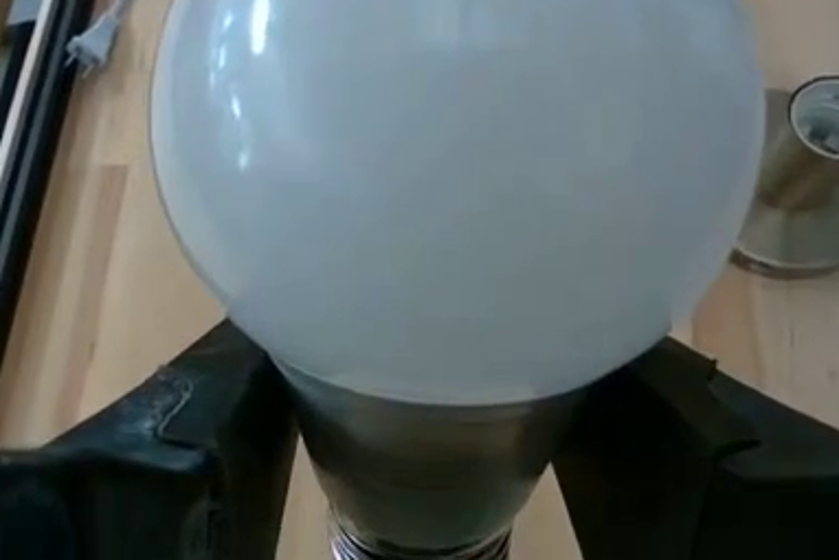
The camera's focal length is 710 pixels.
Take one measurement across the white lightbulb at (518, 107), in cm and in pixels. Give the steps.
Actual size ≈ 5.8 cm
Opposite edges: (152, 107), (763, 107)
Size in the image = 763 - 152 = 611 px
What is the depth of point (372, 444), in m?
0.075
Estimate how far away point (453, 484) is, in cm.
8.0
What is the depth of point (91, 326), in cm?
41.1
